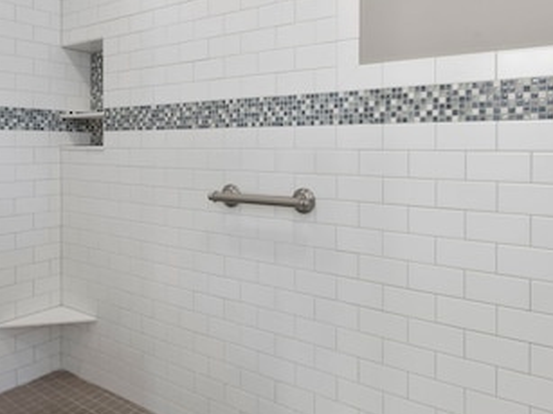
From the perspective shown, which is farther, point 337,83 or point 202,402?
point 202,402

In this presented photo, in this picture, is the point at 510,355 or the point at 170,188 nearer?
the point at 510,355

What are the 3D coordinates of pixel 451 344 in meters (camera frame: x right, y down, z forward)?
(0.54, 0.41, 1.39)

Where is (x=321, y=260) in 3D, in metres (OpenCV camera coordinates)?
(0.17, 0.18, 1.64)

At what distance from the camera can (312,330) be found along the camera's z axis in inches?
67.0

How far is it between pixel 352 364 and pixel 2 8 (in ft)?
7.94

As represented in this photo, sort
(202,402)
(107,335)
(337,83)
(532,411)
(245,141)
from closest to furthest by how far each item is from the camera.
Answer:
(532,411)
(337,83)
(245,141)
(202,402)
(107,335)

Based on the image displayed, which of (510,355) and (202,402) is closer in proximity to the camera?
(510,355)

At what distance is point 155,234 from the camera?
2186 millimetres

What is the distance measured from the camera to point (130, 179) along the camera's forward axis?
2.27 metres

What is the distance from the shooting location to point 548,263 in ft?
3.93

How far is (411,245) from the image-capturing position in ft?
4.69

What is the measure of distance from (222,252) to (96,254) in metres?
0.92

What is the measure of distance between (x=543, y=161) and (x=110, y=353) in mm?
2237

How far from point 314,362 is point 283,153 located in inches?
30.6

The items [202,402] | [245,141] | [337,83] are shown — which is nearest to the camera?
[337,83]

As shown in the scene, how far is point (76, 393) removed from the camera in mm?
2546

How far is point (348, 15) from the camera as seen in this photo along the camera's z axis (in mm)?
1458

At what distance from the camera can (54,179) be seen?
264cm

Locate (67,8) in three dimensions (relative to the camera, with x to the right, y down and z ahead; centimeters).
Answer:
(-117, -114, 246)

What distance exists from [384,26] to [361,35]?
9 centimetres

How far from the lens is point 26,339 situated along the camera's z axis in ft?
8.57

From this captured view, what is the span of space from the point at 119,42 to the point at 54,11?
1.98ft
